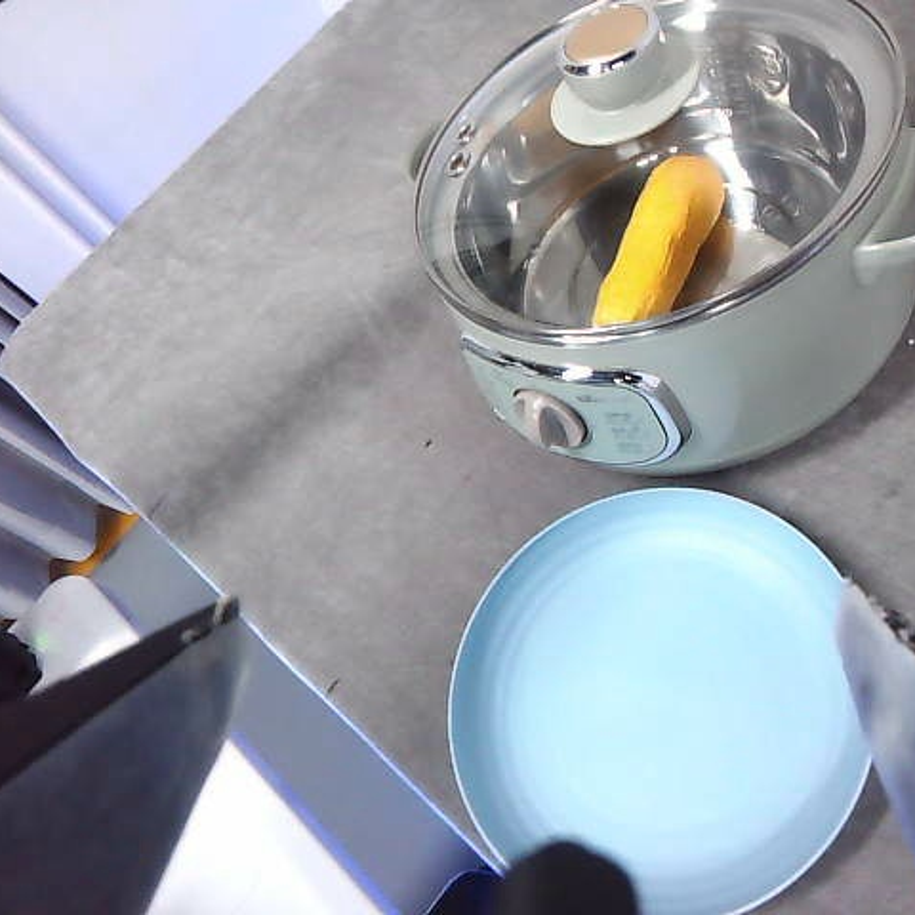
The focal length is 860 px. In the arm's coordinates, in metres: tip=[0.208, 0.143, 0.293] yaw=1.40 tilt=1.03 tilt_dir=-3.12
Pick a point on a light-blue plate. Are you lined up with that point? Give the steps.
Light-blue plate: pixel (652, 706)
Going straight down, the gripper lands at: (756, 907)
Offset right in the image ≈ -0.036 m
Offset up in the image ≈ 0.085 m
Image right, in the arm's axes = (cos(yaw), sin(yaw)) = (cos(1.40), sin(1.40)) = (0.170, 0.985)
Image up, in the arm's axes = (-sin(yaw), cos(yaw)) = (-0.985, 0.170)
Move = offset right · image right + offset up · image up = -0.036 · (0.170, 0.985) + 0.085 · (-0.985, 0.170) = (-0.090, -0.021) m
Target = tip + move = (0.208, 0.143) + (-0.090, -0.021) = (0.118, 0.122) m
Distance to move = √((-0.090)² + (-0.021)²) = 0.092 m
Lined up (within 0.02 m)? 0.092 ≥ 0.02, so no
